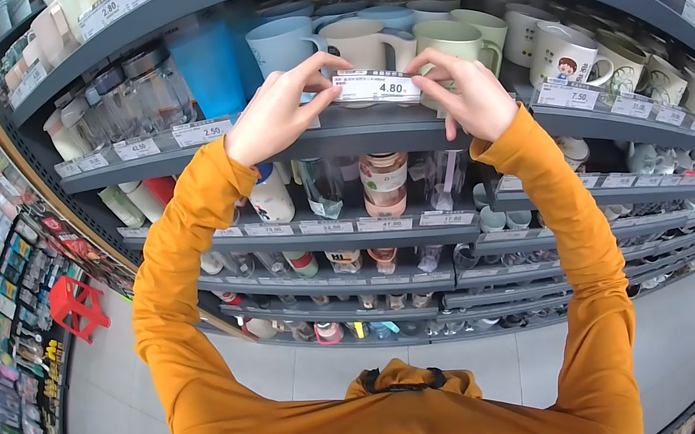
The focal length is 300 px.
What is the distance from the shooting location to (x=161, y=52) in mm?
314

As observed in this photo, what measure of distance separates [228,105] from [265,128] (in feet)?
0.488

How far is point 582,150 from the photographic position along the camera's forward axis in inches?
15.63

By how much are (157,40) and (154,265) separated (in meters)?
0.333

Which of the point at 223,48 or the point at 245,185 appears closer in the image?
the point at 245,185

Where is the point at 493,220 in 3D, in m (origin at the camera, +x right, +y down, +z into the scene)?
(0.311, 0.011, 0.575)

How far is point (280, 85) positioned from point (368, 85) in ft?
0.348

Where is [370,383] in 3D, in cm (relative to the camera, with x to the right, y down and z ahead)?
(4.2, 33.5, 52.5)

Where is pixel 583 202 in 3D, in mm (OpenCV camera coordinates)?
(243, -11, 233)

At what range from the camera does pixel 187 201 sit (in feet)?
0.817

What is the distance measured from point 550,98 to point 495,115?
0.453 ft

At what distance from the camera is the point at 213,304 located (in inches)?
43.82

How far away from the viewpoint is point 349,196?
592 millimetres

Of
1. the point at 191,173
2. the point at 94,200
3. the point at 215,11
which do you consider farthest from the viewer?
the point at 94,200

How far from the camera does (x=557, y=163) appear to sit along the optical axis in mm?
228

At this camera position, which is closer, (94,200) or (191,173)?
(191,173)

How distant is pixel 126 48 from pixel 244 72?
0.931ft

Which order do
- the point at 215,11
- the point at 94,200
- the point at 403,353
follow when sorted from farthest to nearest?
the point at 403,353, the point at 94,200, the point at 215,11

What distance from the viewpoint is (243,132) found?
254 millimetres

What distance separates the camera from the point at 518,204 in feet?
1.441

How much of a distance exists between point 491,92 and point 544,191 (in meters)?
0.117

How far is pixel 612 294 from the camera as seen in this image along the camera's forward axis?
0.224 m

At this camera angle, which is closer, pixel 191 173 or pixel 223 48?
pixel 191 173
